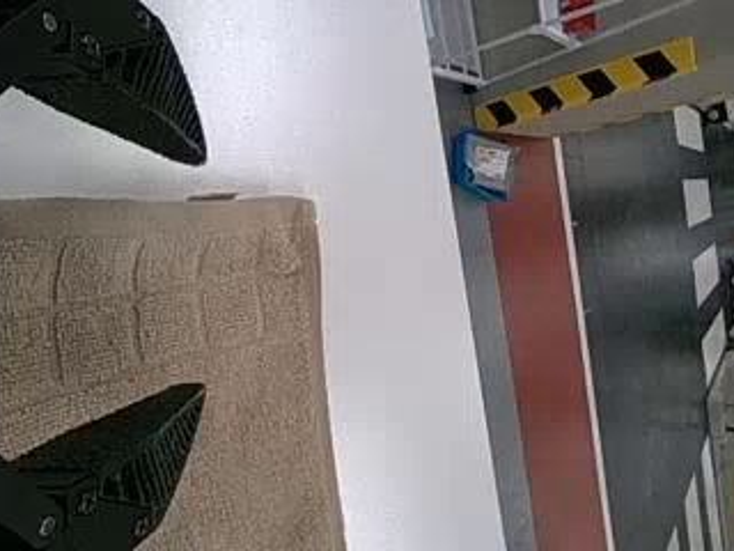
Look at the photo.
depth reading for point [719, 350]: 6.46 metres
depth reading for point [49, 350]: 0.20 metres
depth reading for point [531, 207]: 2.43 metres
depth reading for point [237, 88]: 0.26 metres
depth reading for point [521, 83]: 1.85 metres
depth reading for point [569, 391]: 2.62 metres
